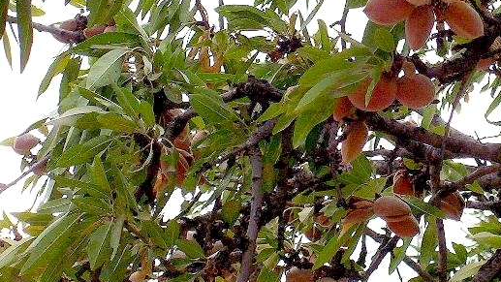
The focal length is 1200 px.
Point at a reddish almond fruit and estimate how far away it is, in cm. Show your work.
Pixel: (388, 6)
Edge pixels: (363, 10), (410, 3)
Span in pixels = √((410 - 363)² + (10 - 3)²) = 48 px
True span ≈ 3.2 cm
Distance from the camera = focal length × true span / span in pixels = 1200 × 3.2 / 48 = 80.0 cm
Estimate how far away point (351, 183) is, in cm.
96.3
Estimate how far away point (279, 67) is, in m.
1.00
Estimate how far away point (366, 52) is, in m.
0.82
